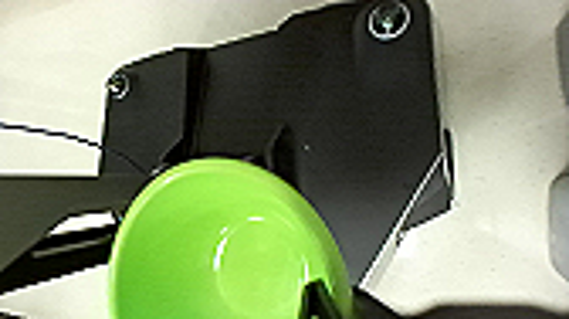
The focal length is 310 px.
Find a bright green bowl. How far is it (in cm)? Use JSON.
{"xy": [225, 246], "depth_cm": 17.6}
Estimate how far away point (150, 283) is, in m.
0.16
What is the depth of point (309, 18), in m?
0.48
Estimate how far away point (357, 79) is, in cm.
43.6
